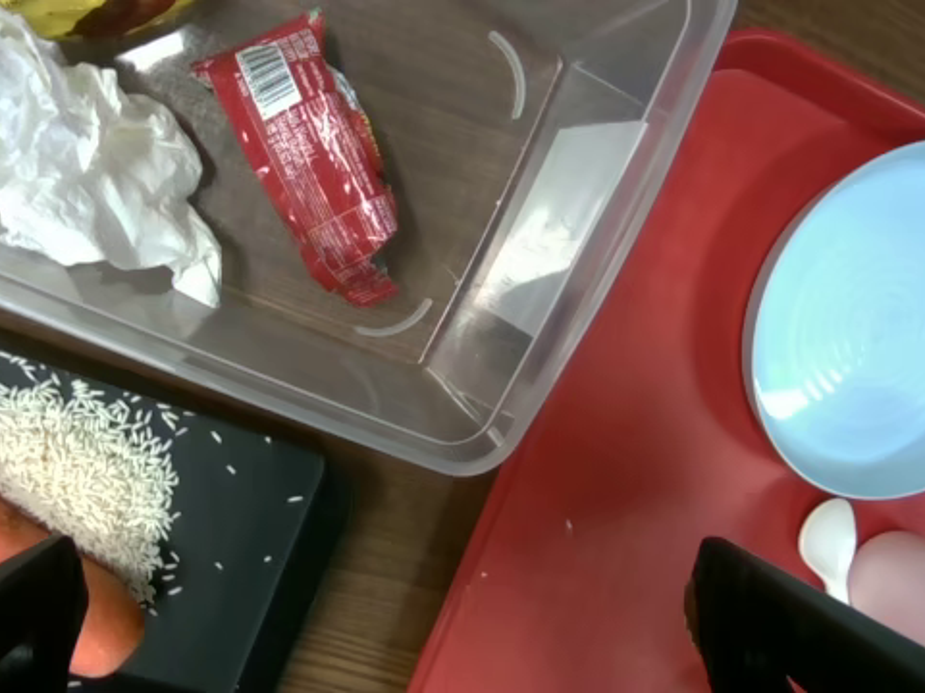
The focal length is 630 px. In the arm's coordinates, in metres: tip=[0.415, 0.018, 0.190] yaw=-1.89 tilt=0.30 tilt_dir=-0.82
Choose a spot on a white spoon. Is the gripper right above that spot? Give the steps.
White spoon: at (829, 530)
Spot straight below the gripper: (326, 338)
Offset right in the image ~ 0.283 m
Offset up in the image ~ -0.114 m
Image right, in the arm's axes = (cos(yaw), sin(yaw)) = (cos(-1.89), sin(-1.89)) = (-0.314, -0.949)
Image up, in the arm's axes = (-sin(yaw), cos(yaw)) = (0.949, -0.314)
Move = offset right * image right + offset up * image up = 0.283 * (-0.314, -0.949) + (-0.114) * (0.949, -0.314) = (-0.197, -0.233) m
Target = tip + move = (0.415, 0.018) + (-0.197, -0.233) = (0.218, -0.215) m
Length of the move = sqrt((-0.197)**2 + (-0.233)**2) = 0.305 m
Lined up (within 0.02 m)? 0.305 >= 0.02, so no
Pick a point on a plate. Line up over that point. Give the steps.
Plate: at (877, 328)
Spot straight below the gripper: (326, 338)
Offset right in the image ~ 0.293 m
Offset up in the image ~ 0.002 m
Image right, in the arm's axes = (cos(yaw), sin(yaw)) = (cos(-1.89), sin(-1.89)) = (-0.314, -0.949)
Image up, in the arm's axes = (-sin(yaw), cos(yaw)) = (0.949, -0.314)
Move = offset right * image right + offset up * image up = 0.293 * (-0.314, -0.949) + 0.002 * (0.949, -0.314) = (-0.090, -0.279) m
Target = tip + move = (0.415, 0.018) + (-0.090, -0.279) = (0.325, -0.261) m
Length of the move = sqrt((-0.090)**2 + (-0.279)**2) = 0.293 m
Lined up before the move (within 0.02 m)? 0.293 >= 0.02, so no
